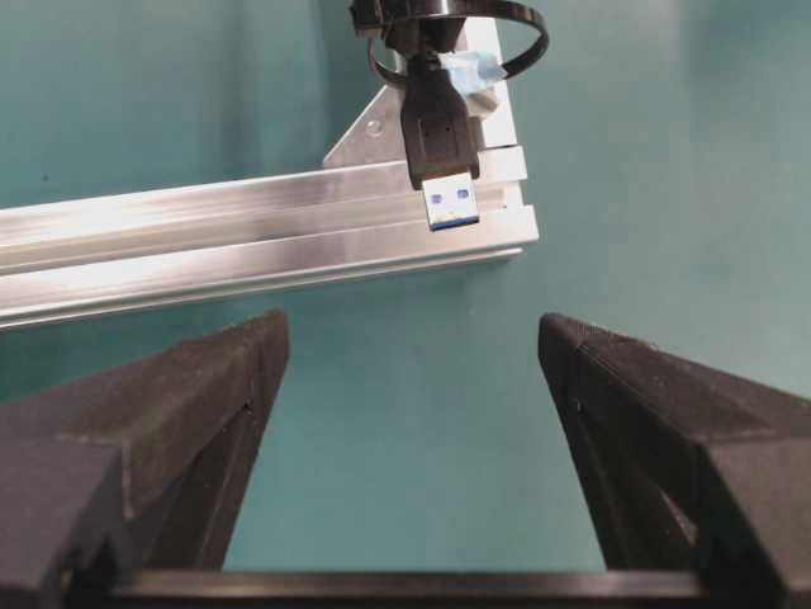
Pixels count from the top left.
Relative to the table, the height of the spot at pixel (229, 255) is 2.8 centimeters.
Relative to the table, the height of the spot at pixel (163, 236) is 2.6 centimeters.
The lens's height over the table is 25.7 centimeters.
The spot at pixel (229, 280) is 2.8 centimeters above the table.
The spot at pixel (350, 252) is 2.9 centimeters above the table.
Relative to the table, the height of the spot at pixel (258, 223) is 2.7 centimeters.
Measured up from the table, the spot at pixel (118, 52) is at 0.0 centimeters.
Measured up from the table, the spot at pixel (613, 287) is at 0.0 centimeters.
